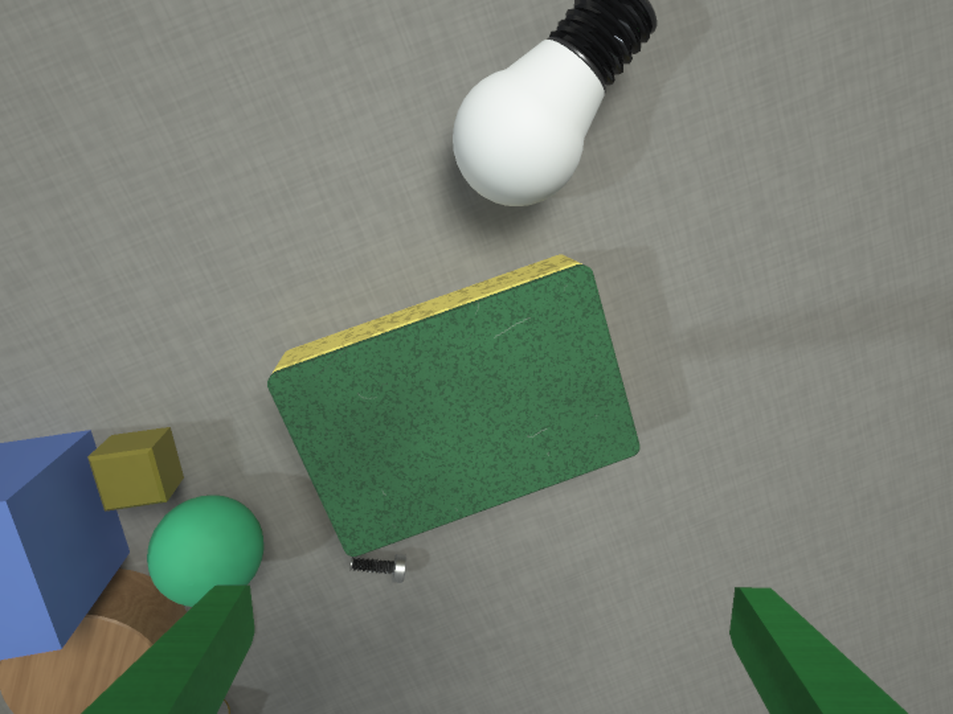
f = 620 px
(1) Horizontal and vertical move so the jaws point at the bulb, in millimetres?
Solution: Right by 17 millimetres / up by 97 millimetres.
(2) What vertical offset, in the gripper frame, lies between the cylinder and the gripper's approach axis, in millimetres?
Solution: Down by 90 millimetres.
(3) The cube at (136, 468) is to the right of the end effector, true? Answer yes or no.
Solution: No.
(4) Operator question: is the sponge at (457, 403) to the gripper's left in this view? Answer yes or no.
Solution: Yes.
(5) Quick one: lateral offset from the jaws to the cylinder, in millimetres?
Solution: Left by 144 millimetres.
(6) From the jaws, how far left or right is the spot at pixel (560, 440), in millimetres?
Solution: Right by 26 millimetres.
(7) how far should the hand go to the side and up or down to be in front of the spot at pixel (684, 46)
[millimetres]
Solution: Right by 70 millimetres / up by 121 millimetres.
